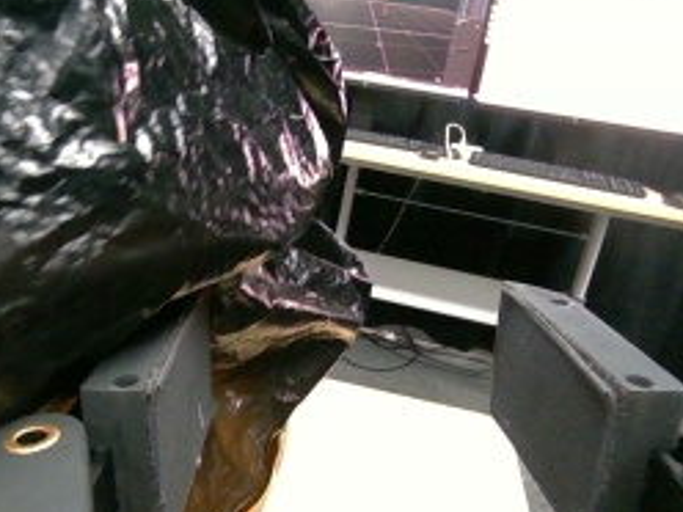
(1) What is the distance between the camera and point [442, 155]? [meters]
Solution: 1.607 meters.
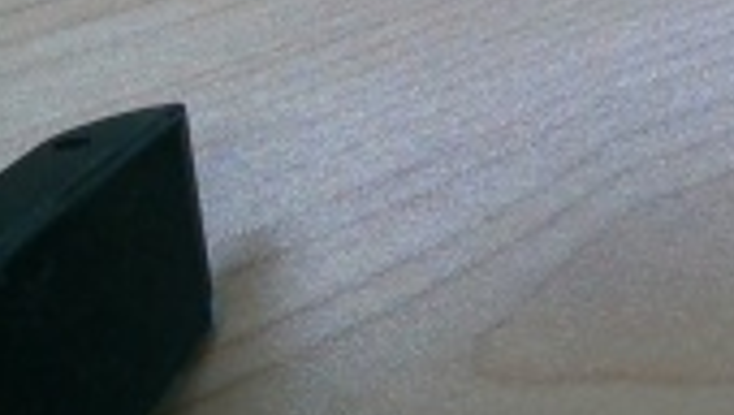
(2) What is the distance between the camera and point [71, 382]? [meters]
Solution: 0.076 meters.
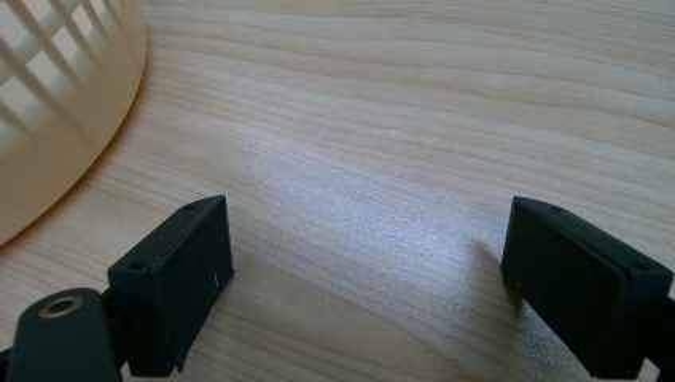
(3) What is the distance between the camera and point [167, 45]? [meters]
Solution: 0.150 meters.
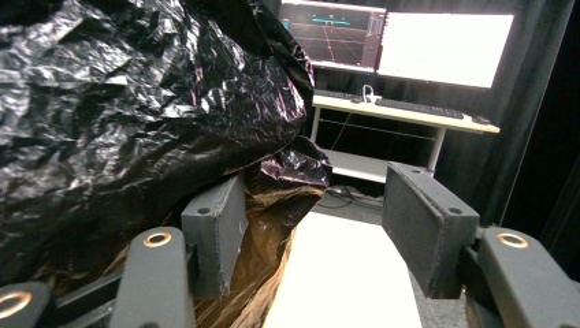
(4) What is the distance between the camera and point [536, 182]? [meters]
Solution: 1.031 meters.
